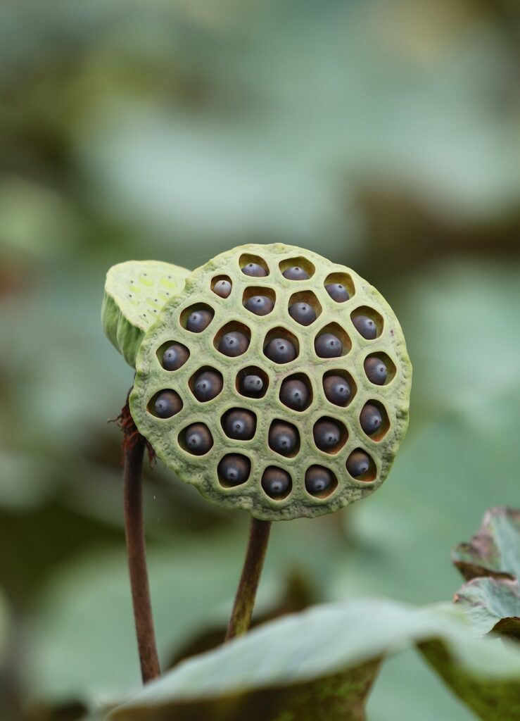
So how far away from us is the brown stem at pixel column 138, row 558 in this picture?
59.3 cm.

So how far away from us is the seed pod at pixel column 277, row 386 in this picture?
56.8 cm.

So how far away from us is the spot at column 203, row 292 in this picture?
58.3 cm.

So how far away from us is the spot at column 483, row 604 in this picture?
62.7 cm.

